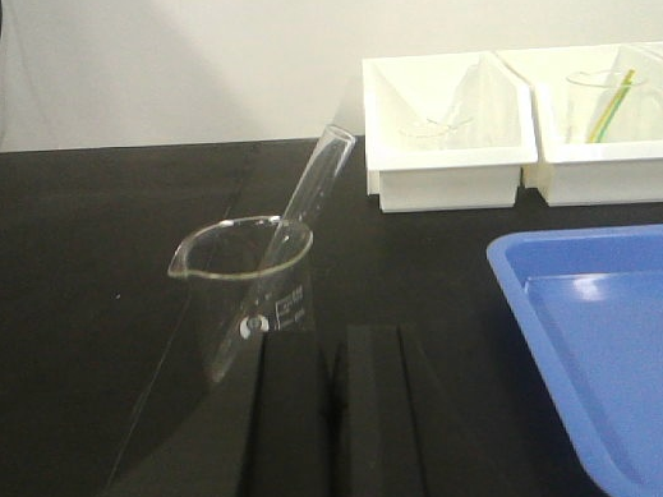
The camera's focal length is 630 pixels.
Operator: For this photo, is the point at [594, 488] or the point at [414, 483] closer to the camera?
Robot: The point at [414, 483]
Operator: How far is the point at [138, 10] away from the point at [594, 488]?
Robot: 74.0 cm
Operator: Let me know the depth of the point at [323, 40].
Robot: 79.7 cm
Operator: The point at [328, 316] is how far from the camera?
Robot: 45.7 cm
